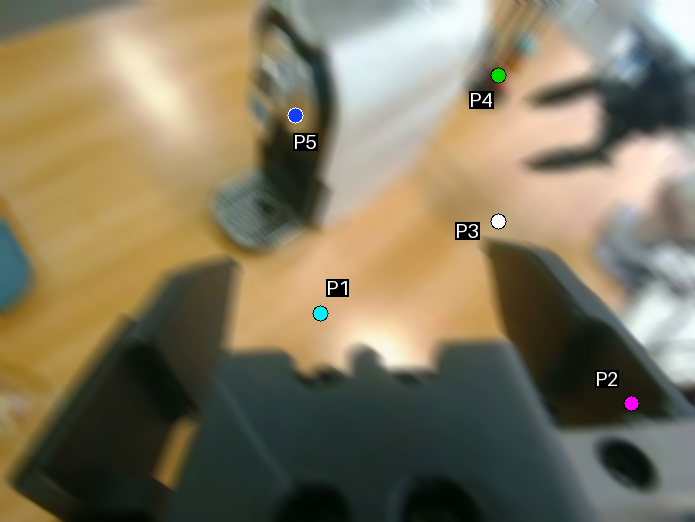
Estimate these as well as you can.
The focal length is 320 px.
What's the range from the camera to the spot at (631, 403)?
approx. 64mm
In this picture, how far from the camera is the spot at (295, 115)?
approx. 249mm
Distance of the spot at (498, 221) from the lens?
approx. 503mm
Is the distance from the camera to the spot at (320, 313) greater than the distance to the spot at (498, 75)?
no
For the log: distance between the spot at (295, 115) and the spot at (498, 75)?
approx. 515mm
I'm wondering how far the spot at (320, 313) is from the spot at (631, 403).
approx. 321mm
